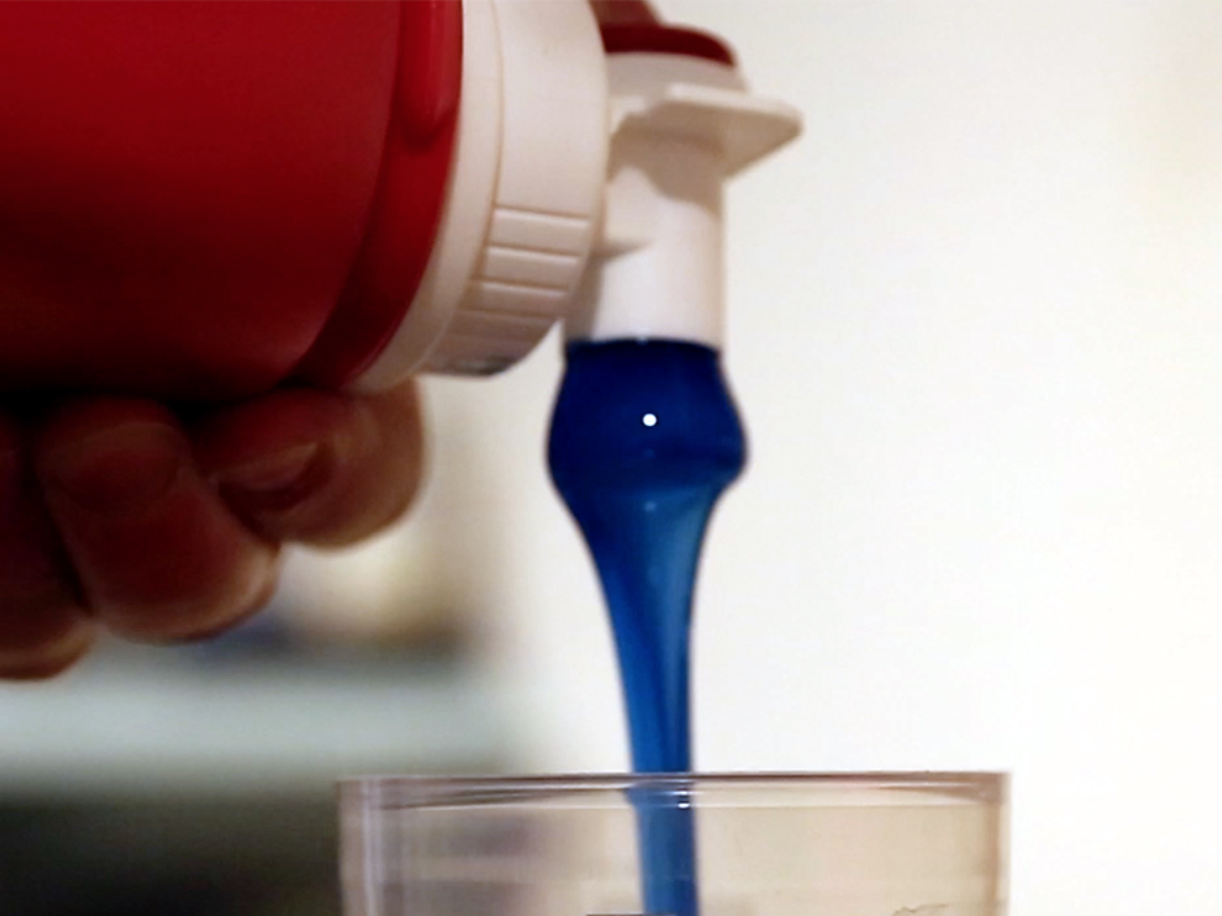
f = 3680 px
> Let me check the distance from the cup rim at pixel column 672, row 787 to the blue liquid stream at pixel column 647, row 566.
4.0 centimetres
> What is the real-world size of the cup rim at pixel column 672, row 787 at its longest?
6.9 centimetres
